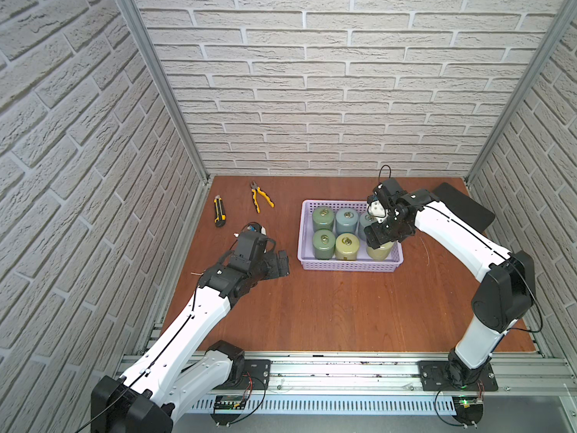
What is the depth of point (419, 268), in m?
0.969
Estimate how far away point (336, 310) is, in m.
0.871
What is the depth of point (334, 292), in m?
0.908
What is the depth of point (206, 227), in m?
1.060
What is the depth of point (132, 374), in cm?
40.6
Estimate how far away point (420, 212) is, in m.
0.588
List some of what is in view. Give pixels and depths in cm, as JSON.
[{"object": "yellow black utility knife", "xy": [220, 219], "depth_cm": 106.8}, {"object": "yellow black pliers", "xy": [255, 189], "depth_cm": 116.4}]
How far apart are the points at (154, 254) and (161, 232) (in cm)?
7.6
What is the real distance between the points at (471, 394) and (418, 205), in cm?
55.5
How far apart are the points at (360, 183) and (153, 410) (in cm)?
100.0
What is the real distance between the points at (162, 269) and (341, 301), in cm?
62.3
